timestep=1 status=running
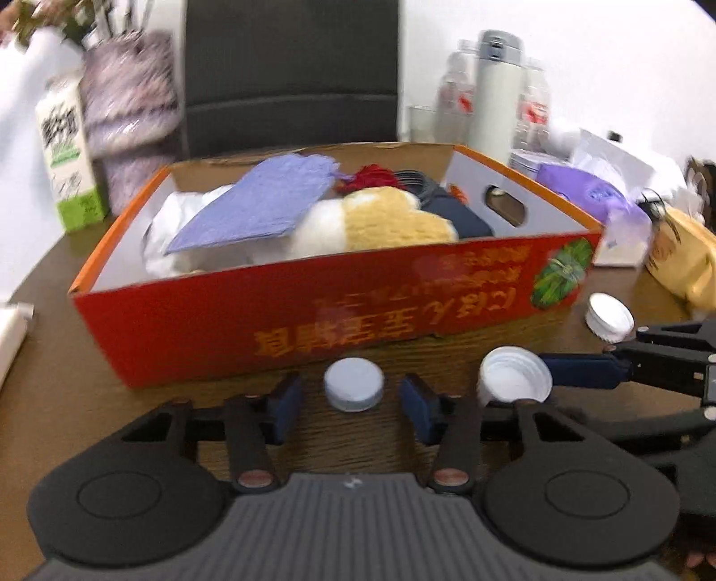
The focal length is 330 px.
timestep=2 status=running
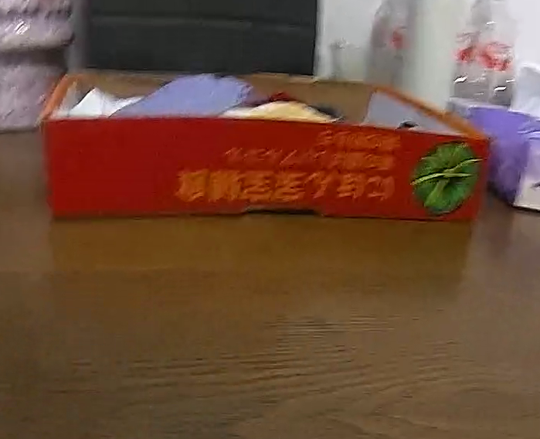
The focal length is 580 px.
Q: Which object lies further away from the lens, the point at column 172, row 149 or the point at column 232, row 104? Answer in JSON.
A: {"value": "point at column 232, row 104"}
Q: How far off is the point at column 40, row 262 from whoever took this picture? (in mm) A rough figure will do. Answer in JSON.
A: {"value_mm": 312}
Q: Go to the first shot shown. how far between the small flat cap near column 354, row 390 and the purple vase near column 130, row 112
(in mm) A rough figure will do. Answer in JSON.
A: {"value_mm": 379}
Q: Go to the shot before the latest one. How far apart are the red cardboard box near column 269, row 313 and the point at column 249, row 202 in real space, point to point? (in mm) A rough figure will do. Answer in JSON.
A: {"value_mm": 111}
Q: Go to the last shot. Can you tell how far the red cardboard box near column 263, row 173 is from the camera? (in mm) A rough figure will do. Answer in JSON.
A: {"value_mm": 389}
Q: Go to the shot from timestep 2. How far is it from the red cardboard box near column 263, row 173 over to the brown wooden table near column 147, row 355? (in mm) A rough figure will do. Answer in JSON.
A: {"value_mm": 180}
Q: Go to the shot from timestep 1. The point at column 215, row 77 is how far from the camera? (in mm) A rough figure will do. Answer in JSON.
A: {"value_mm": 290}
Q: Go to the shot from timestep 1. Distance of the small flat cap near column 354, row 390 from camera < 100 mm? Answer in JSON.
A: {"value": false}
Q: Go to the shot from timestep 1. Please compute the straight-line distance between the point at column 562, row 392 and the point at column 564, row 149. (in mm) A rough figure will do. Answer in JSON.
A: {"value_mm": 504}
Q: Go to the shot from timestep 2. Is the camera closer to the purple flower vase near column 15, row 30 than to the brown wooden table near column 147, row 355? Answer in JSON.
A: {"value": false}
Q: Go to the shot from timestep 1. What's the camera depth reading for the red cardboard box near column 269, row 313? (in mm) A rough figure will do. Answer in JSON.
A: {"value_mm": 149}
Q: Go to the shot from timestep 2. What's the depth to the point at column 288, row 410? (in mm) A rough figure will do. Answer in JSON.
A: {"value_mm": 218}
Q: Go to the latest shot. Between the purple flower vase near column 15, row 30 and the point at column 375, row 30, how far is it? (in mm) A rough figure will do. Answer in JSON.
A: {"value_mm": 450}
